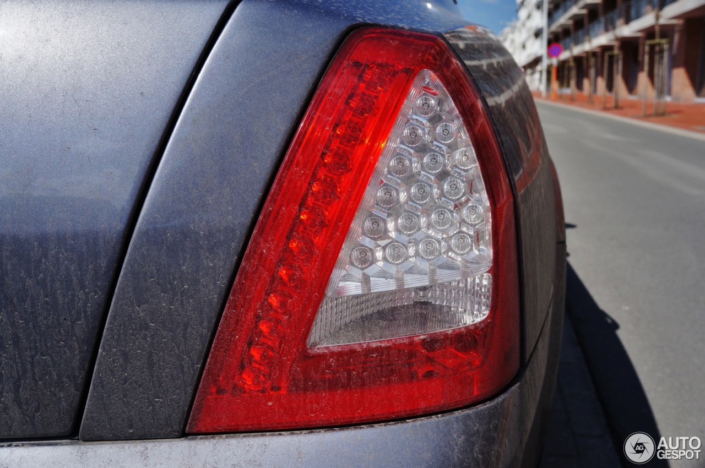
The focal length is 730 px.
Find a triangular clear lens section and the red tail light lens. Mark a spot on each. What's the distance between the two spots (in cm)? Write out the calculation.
Triangular clear lens section: pixel (413, 233), depth ≈ 72.6 cm
Red tail light lens: pixel (373, 254), depth ≈ 72.6 cm
Difference across the image ≈ 4.5 cm
Depth difference = 72.6 - 72.6 = 0.0 cm
Straight-line distance = sqrt(difference across the image^2 + depth difference^2) = sqrt(4.5^2 + 0.0^2) = 4.5 cm
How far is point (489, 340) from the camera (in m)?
0.741
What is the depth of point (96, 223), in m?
0.707
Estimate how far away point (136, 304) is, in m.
0.712
